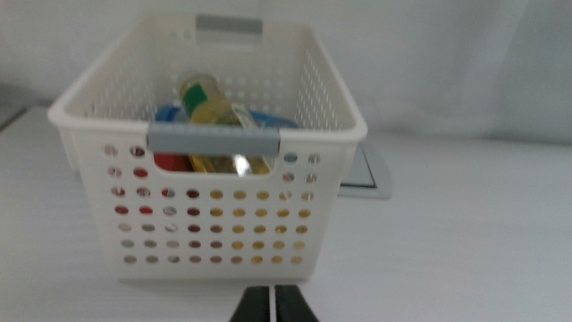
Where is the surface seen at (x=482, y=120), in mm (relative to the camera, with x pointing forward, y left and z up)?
(562, -265, 62)

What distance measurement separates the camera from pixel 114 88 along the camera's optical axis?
1.066 ft

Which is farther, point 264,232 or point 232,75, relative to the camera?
point 232,75

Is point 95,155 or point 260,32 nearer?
point 95,155

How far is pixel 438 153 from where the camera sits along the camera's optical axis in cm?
49.5

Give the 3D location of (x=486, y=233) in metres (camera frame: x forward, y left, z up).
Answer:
(0.386, -0.186, -0.065)

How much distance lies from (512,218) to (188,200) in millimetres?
324

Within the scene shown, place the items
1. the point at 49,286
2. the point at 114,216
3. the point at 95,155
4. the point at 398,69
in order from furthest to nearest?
the point at 398,69 → the point at 49,286 → the point at 114,216 → the point at 95,155

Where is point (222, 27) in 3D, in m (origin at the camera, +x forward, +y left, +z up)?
(0.458, 0.077, 0.155)

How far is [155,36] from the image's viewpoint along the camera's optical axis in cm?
45.7

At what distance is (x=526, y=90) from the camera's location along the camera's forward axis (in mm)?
536

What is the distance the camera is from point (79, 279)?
1.017ft

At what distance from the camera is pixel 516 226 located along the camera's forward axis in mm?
395

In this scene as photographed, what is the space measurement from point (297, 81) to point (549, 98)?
0.345 meters

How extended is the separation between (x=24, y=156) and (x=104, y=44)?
0.161 m

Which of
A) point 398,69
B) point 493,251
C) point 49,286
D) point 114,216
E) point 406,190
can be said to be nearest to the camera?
point 114,216

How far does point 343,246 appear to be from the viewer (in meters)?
0.367

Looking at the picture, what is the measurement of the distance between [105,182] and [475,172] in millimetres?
393

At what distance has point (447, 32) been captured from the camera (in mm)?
482

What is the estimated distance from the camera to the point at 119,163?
237 mm

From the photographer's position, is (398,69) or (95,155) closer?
(95,155)

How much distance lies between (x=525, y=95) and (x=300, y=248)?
1.366 ft

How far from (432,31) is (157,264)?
0.396 meters
